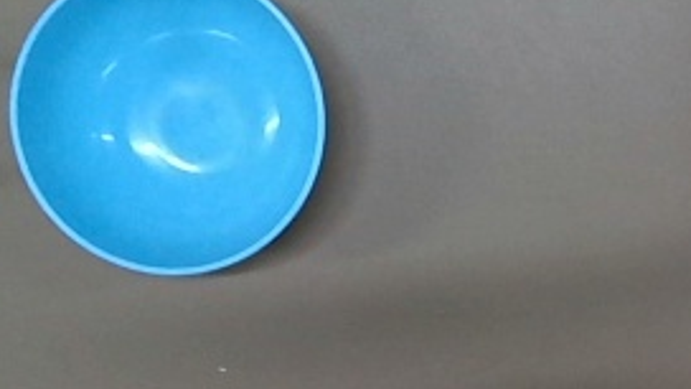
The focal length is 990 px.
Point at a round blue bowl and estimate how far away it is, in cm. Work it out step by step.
Pixel: (166, 87)
Edges: (11, 116), (323, 116)
Apparent size = 323 - 11 = 312 px
Physical size ~ 13.3 cm
Depth = focal length * physical size / apparent size = 990 * 13.3 / 312 = 42.2 cm
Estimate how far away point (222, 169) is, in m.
0.463
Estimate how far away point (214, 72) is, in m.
0.455
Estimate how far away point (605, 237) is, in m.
0.483
